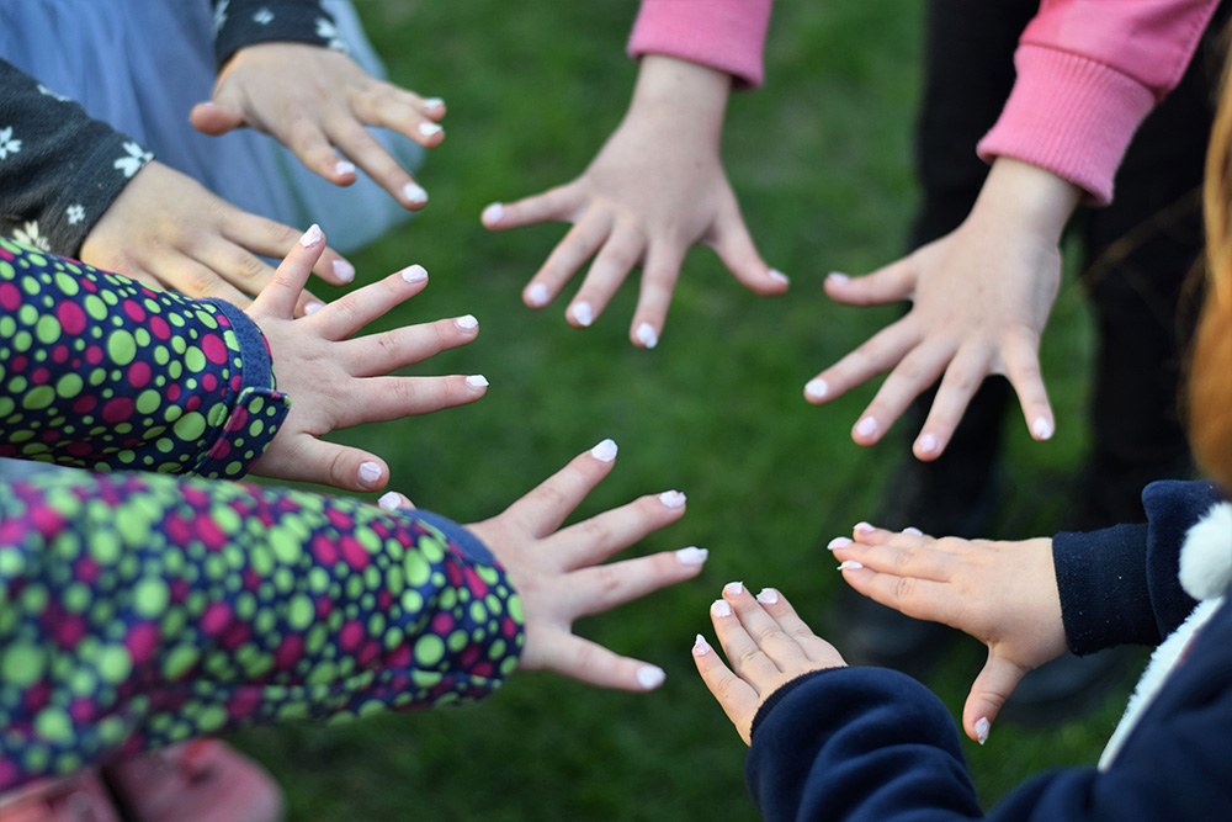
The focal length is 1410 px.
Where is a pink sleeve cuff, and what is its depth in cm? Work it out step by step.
Position in the image: (1069, 118)
Opposite edges: (1005, 102), (1132, 134)
Apparent size = √((1132 - 1005)² + (134 - 102)²) = 131 px
Actual size ≈ 6.3 cm
Depth = focal length · actual size / apparent size = 1410 · 6.3 / 131 = 67.8 cm
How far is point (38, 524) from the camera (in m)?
0.473
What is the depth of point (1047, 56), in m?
0.688
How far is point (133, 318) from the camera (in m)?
0.572
